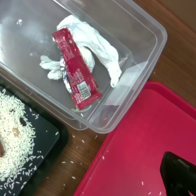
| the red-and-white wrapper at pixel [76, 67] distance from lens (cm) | 29.3 |
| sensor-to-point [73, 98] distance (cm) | 31.0 |
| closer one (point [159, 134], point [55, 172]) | point [55, 172] |
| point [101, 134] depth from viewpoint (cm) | 33.2 |
